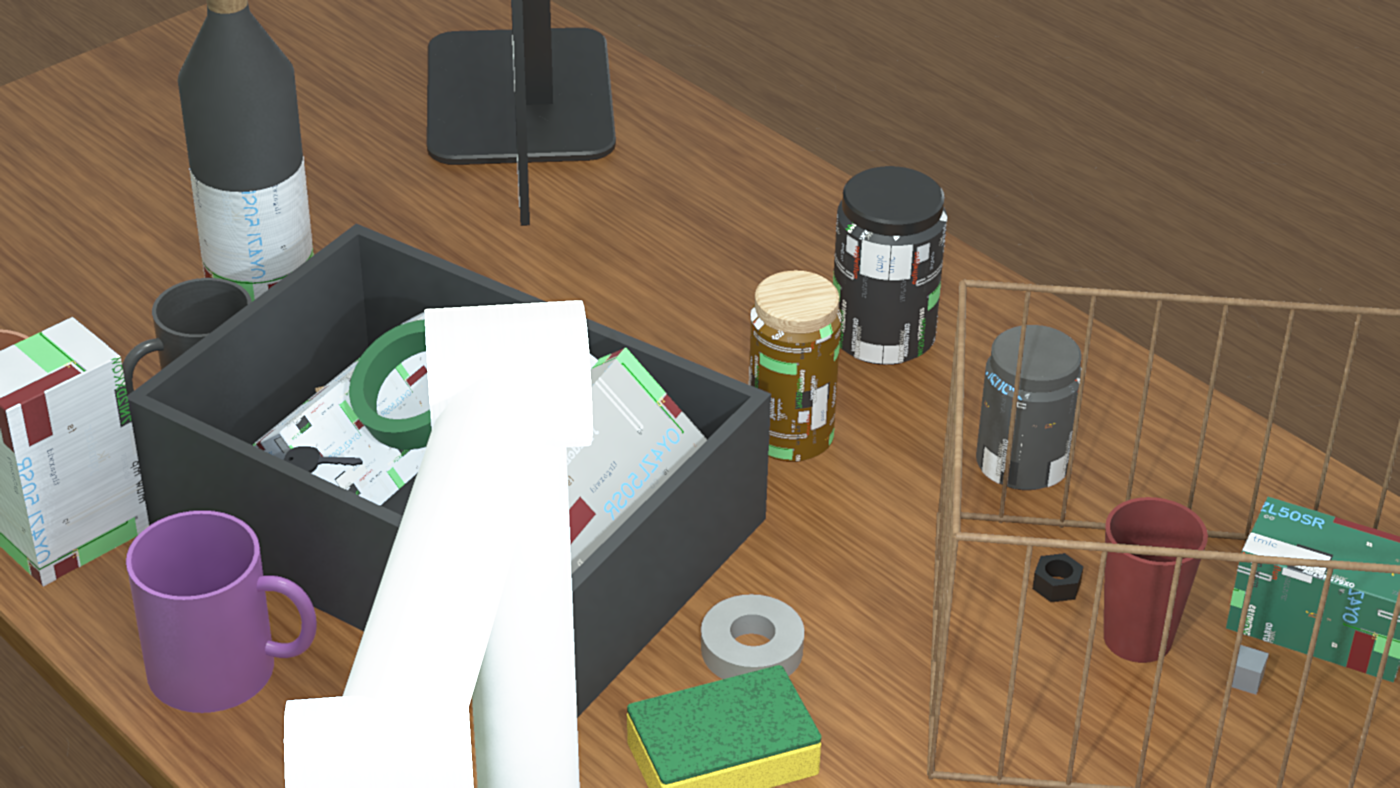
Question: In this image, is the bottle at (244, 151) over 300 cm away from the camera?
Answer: No.

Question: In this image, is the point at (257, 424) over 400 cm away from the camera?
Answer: No.

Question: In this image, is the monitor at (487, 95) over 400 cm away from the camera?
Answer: No.

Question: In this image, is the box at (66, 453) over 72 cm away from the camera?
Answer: Yes.

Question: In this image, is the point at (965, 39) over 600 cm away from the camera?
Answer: No.

